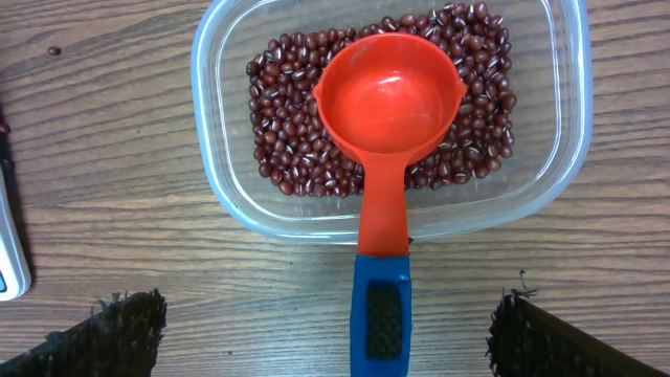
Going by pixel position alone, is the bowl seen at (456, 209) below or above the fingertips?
above
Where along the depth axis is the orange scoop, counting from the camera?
17.1 cm
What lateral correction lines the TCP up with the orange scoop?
2.8 cm to the right
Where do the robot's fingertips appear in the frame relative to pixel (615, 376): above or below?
above
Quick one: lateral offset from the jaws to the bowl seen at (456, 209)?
5.3 cm to the right
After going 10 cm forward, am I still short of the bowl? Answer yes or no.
no
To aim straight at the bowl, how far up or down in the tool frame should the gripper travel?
0.2 cm up
